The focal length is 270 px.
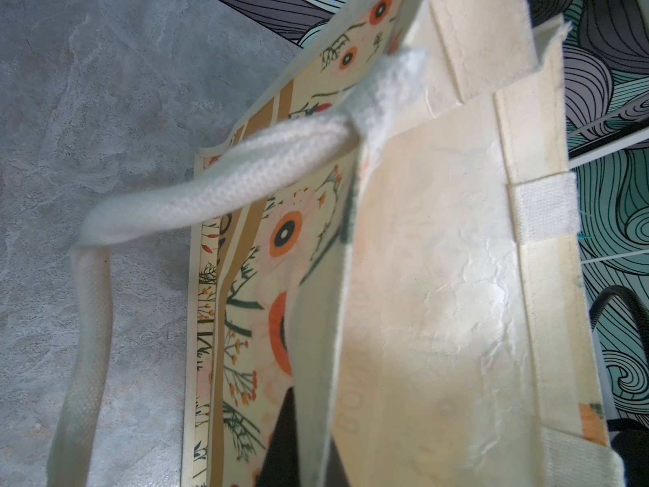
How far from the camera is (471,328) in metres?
0.222

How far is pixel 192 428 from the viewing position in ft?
0.907

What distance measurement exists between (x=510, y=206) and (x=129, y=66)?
44.3 cm

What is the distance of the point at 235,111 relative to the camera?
1.302 feet

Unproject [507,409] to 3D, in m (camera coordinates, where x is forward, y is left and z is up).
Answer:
(0.214, -0.133, -0.115)

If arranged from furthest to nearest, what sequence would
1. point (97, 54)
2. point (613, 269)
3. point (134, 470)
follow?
point (613, 269) > point (97, 54) > point (134, 470)

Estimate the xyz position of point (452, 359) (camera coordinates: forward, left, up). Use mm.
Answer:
(219, -97, -84)

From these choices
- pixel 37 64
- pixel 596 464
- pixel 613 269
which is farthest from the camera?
pixel 613 269

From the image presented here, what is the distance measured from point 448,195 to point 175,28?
0.430 metres

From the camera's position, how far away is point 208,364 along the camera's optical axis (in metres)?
0.300

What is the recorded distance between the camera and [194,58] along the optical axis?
0.383 m

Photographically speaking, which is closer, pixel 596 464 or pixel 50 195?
pixel 596 464

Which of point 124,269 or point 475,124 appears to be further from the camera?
point 124,269

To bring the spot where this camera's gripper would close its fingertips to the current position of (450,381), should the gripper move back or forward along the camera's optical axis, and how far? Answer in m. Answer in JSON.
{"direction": "forward", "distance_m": 0.123}

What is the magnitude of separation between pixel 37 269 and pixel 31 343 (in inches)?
2.55

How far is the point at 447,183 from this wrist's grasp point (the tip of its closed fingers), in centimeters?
18.7

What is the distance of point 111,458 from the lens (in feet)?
0.775

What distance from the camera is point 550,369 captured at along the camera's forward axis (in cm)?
21.4

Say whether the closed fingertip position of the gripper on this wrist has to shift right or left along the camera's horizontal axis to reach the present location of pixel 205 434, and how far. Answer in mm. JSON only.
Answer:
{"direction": "left", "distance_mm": 121}

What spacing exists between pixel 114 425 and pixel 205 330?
0.116 m

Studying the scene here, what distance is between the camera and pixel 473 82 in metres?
0.152

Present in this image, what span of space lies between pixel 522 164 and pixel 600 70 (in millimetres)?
604

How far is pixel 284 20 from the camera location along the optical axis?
482 millimetres

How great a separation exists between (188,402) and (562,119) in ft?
1.271

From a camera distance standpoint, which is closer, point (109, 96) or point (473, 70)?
point (473, 70)

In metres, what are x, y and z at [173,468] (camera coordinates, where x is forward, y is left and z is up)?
(0.260, 0.155, -0.216)

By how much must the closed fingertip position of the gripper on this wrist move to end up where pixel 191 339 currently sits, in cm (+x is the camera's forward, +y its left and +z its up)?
(20.4, 14.3, -5.0)
